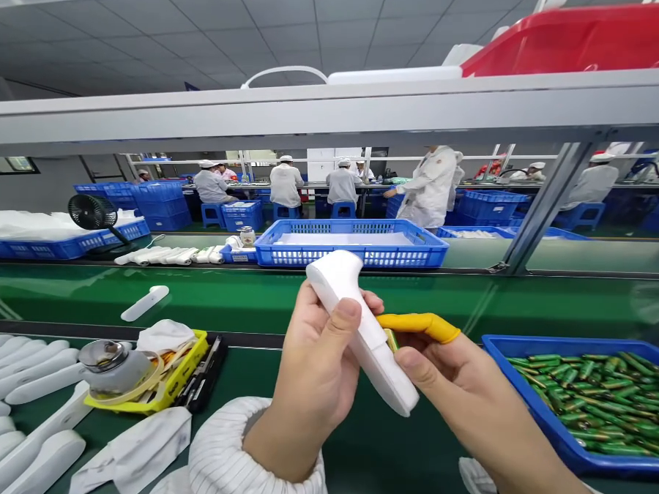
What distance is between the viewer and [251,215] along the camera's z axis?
342.1cm

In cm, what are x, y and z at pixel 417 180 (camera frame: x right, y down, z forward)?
(72.9, -74.2, 202.9)

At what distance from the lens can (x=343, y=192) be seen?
3449 mm

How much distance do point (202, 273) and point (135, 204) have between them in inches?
158.69

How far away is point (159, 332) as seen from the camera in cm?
35.8

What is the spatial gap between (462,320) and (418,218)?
1.664 meters

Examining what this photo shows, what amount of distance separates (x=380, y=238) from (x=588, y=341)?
69.3cm

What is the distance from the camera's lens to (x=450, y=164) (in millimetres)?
2034

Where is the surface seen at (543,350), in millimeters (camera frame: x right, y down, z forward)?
(353, 229, 406)

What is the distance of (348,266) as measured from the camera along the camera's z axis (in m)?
0.171

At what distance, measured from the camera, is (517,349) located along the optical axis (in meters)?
0.403

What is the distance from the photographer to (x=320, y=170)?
4645 mm

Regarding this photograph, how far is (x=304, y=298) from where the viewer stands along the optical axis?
183 millimetres

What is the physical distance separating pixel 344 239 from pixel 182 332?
748 mm

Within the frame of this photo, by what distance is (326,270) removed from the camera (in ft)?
0.532

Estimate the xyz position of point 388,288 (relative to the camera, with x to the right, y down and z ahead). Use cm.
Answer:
(19.9, 19.1, 81.4)

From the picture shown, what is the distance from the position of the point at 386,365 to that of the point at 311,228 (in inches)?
38.21
